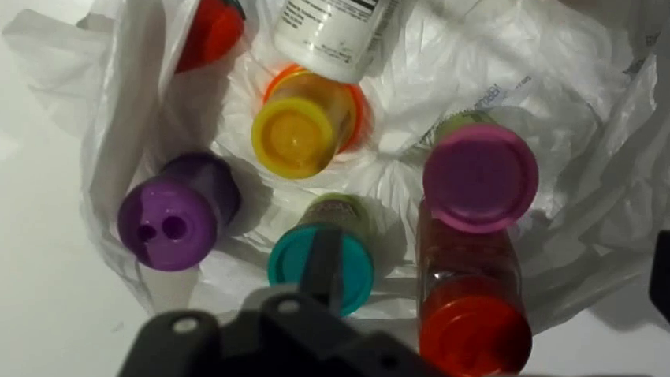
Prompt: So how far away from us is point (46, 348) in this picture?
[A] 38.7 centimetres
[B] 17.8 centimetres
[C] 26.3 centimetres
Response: A

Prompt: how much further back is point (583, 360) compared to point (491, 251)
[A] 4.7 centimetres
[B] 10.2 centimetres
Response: B

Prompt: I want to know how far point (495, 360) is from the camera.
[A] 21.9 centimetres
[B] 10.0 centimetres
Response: A

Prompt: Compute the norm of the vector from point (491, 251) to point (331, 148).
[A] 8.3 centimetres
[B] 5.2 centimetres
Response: A

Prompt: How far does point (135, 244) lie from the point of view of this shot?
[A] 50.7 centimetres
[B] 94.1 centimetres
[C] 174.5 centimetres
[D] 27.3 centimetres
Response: D

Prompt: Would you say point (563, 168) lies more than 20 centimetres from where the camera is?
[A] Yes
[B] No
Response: A

